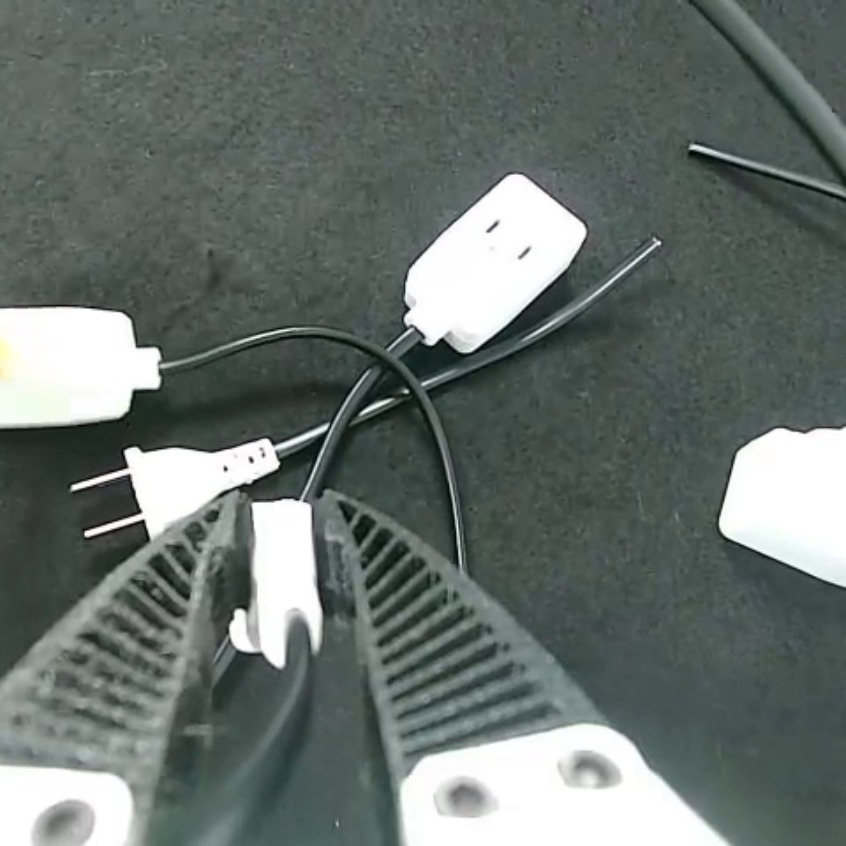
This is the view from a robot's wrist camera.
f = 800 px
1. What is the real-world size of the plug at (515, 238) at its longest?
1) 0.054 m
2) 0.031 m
1
